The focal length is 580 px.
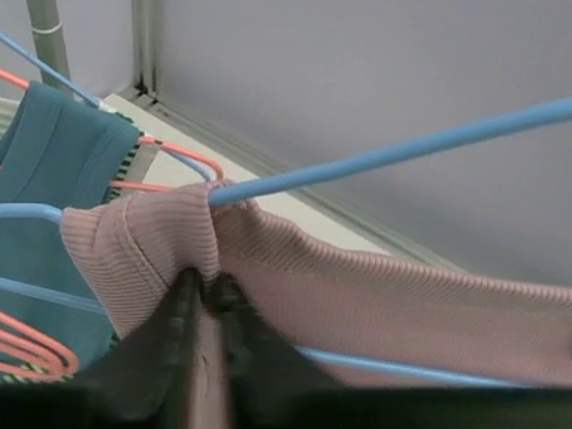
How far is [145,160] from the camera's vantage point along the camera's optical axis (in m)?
0.363

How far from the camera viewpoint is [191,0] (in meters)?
0.789

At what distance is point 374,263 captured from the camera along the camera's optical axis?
153 mm

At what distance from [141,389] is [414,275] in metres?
0.095

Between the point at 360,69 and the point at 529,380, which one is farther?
the point at 360,69

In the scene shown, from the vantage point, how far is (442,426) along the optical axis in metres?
0.035

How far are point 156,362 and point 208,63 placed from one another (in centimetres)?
80.0

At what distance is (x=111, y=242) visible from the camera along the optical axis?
0.451 feet

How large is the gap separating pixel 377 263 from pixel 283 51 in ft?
2.126

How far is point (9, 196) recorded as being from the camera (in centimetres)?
35.2

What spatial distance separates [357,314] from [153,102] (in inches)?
32.20

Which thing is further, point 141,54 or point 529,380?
point 141,54

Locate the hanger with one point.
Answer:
(456, 141)

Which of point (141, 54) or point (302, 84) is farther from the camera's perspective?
point (141, 54)

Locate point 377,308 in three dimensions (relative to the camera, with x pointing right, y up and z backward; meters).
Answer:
(0.024, -0.026, -0.162)

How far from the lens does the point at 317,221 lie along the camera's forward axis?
786 mm

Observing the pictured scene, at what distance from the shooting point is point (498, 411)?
0.036 meters

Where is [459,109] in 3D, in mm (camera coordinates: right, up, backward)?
(194, 118, -684)
